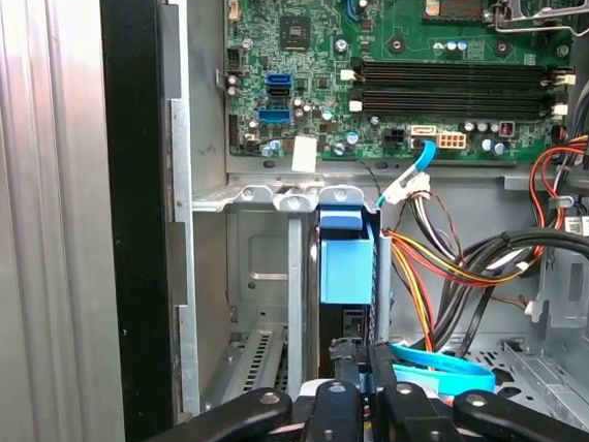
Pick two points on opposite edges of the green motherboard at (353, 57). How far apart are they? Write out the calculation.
Actual span ~ 24.9 cm
Edge pixels: (227, 56), (567, 60)
Span in the image = sqrt((567 - 227)**2 + (60 - 56)**2) = 340 px
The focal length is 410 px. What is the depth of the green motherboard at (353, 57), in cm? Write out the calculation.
Depth = focal length * actual span / span in the image = 410 * 24.9 / 340 = 30.0 cm
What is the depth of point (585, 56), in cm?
30.9
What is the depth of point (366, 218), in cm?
16.5
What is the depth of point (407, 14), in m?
0.295
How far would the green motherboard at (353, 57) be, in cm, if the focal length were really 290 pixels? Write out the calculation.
Depth = focal length * actual span / span in the image = 290 * 24.9 / 340 = 21.2 cm
